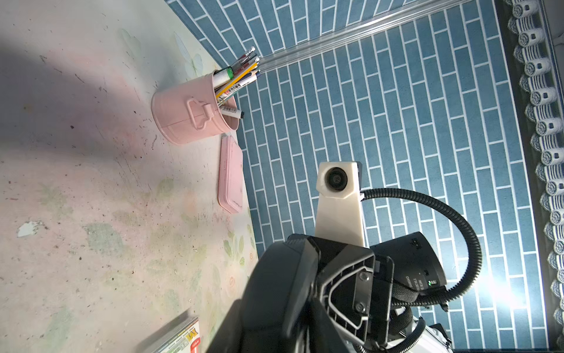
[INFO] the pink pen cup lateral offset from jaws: left by 5.4 inches
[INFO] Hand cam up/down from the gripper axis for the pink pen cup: up
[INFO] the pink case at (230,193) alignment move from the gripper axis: left by 4.4 inches / down by 5.5 inches
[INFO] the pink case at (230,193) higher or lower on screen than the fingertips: higher
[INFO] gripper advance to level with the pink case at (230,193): 14.4 inches
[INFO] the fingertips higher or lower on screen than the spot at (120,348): higher
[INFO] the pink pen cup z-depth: 12.4 inches
